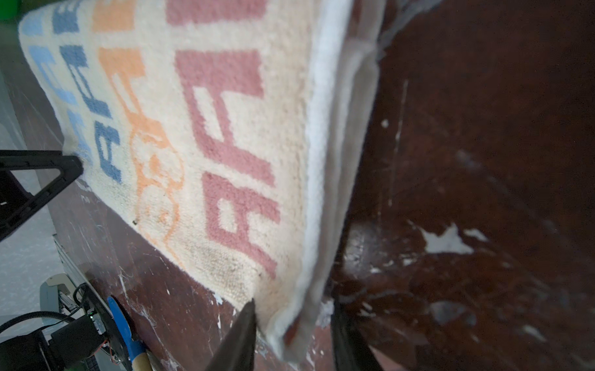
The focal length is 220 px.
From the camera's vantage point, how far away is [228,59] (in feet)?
0.20

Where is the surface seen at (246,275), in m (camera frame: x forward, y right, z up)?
(0.101, -0.024, -0.039)

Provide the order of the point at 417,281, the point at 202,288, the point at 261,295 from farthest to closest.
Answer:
the point at 202,288 > the point at 261,295 > the point at 417,281

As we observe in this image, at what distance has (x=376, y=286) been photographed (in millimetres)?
83

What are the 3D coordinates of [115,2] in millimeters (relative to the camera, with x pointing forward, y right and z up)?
(80, -67, 63)

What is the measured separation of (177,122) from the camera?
8.6 centimetres

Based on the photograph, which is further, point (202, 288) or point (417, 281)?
point (202, 288)

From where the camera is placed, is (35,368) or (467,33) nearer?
(467,33)

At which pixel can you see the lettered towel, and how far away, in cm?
(206,125), 7.7 cm

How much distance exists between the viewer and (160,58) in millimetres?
74

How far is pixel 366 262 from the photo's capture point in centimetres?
8.3

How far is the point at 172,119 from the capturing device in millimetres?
86

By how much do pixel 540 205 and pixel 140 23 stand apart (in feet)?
0.41

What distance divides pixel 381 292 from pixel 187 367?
24.6 cm

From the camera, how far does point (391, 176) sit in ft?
0.23

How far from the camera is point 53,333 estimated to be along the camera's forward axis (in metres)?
0.35

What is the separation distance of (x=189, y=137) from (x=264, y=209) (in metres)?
0.04
